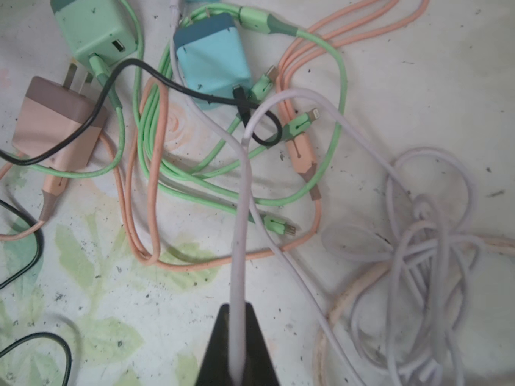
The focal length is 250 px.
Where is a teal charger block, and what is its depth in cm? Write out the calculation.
Pixel: (208, 46)
Opposite edges: (200, 20), (223, 97)
Apparent span = sqrt((223 - 200)**2 + (97 - 20)**2) = 80 px
Real span ~ 4.8 cm
Depth = focal length * real span / apparent span = 250 * 4.8 / 80 = 15.0 cm
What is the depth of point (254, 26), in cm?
17.8
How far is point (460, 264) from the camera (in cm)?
14.9
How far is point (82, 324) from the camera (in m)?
0.172
